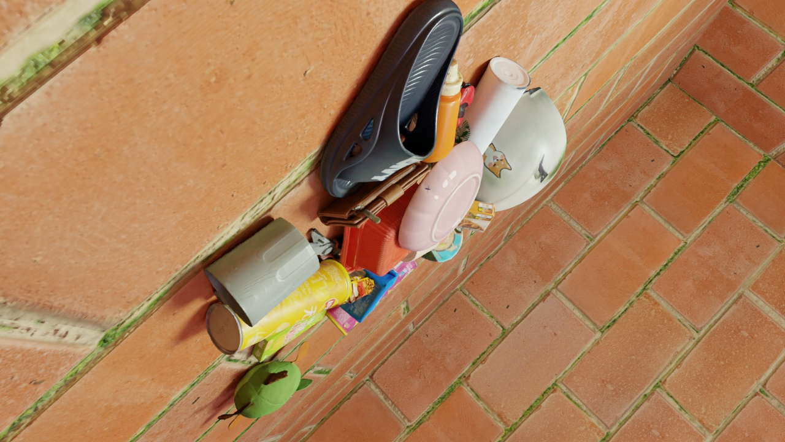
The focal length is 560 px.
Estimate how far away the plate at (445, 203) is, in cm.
85.1
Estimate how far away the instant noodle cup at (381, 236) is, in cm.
88.5
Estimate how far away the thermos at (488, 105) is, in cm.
88.8
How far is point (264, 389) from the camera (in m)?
1.063
